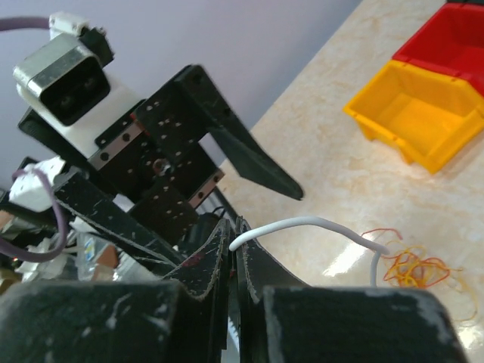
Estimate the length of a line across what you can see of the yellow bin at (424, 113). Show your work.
Physical size: about 18.4 cm
Opposite edges: (379, 72), (459, 151)
Apparent size = sqrt((459 - 379)^2 + (151 - 72)^2) = 112 px
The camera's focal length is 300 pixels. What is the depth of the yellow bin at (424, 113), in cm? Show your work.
Depth = focal length * physical size / apparent size = 300 * 18.4 / 112 = 49.3 cm
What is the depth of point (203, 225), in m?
0.543
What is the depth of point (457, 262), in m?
0.387
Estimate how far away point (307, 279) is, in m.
0.510
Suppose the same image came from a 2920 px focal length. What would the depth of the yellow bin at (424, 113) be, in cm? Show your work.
Depth = focal length * physical size / apparent size = 2920 * 18.4 / 112 = 479.7 cm
